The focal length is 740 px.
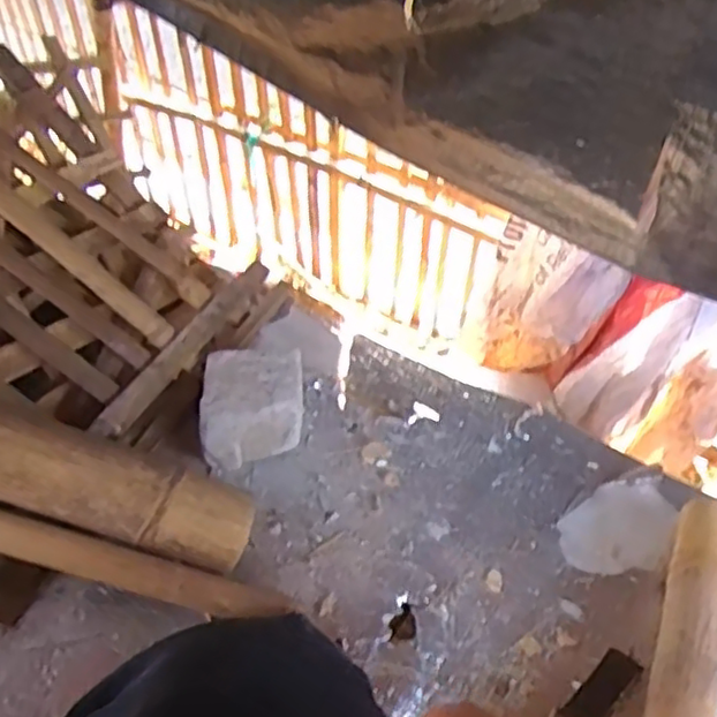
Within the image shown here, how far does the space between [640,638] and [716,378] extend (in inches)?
29.64

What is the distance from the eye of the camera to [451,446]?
0.894 meters

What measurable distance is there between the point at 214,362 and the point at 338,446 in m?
0.180

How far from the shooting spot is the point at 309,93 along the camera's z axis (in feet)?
5.362

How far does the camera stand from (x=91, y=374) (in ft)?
2.861

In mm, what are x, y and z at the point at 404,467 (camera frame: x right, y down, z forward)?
(54, 129, 875)

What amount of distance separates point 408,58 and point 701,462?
1.018 metres

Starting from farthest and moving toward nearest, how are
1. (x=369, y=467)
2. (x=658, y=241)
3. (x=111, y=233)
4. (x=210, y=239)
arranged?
(x=210, y=239), (x=658, y=241), (x=111, y=233), (x=369, y=467)

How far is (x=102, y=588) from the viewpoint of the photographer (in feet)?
2.348

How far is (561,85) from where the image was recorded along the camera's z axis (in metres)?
1.139

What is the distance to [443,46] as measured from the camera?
1240mm

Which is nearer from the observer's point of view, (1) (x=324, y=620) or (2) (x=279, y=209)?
(1) (x=324, y=620)

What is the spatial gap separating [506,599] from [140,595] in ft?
1.205

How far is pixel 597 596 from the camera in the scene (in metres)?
0.757

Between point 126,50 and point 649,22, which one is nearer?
point 649,22

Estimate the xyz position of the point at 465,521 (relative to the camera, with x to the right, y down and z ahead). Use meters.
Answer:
(0.119, 0.182, 0.825)

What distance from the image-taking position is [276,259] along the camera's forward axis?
2163 mm

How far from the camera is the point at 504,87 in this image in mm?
1207

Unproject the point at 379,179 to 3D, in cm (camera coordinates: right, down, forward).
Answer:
(5.2, -43.8, 180.2)

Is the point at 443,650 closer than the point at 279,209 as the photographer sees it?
Yes

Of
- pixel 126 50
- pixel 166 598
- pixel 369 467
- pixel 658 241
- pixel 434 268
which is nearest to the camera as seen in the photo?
pixel 166 598

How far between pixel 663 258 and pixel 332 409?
2.095 ft

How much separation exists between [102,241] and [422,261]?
104.5 centimetres
